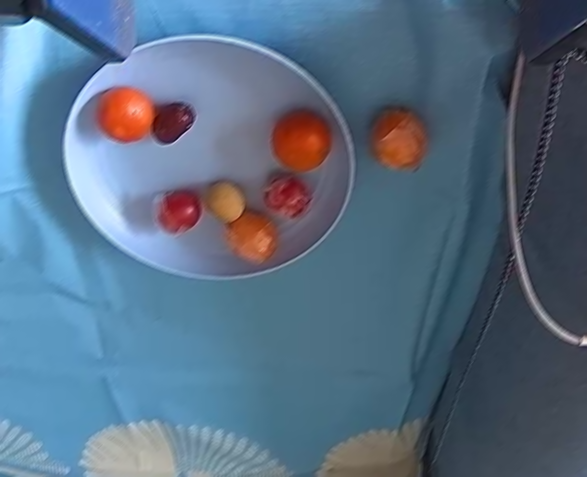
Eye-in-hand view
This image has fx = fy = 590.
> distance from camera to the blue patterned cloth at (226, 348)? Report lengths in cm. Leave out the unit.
54.7
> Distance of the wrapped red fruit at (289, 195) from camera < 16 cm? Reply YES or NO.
NO
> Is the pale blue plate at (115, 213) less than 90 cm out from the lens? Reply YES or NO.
YES
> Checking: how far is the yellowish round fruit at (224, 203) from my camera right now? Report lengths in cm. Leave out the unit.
40.7
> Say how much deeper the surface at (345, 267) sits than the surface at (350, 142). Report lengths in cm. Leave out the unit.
10.2
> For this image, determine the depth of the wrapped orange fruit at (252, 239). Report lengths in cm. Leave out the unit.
42.0
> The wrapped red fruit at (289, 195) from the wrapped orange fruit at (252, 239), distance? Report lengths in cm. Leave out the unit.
4.5
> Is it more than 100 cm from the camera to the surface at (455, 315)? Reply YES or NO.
NO
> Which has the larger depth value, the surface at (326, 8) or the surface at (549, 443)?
surface at (549, 443)
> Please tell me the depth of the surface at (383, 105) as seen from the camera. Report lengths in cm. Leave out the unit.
37.2
